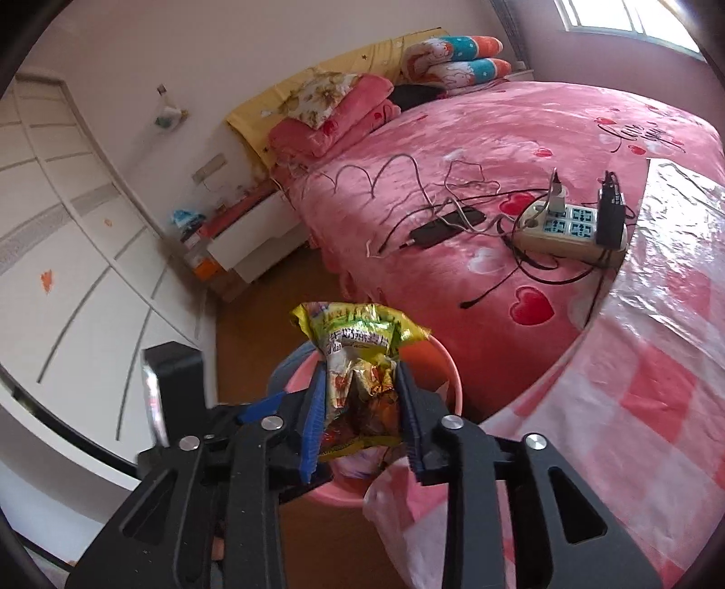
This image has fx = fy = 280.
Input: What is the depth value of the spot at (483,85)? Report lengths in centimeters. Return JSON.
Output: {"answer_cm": 131.0}
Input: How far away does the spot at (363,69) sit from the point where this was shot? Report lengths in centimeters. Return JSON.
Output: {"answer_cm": 147.2}
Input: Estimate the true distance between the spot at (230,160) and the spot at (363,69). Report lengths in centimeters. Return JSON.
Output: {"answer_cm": 112.7}
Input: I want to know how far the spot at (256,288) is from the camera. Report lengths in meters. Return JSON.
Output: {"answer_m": 1.719}
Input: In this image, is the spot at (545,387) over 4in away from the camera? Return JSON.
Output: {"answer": true}
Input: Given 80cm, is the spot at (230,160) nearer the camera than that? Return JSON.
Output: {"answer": false}
